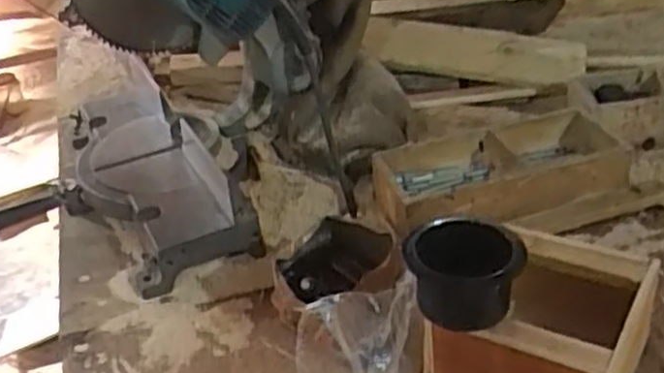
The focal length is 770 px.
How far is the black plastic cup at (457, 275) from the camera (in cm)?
69.1
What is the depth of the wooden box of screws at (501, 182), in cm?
91.3
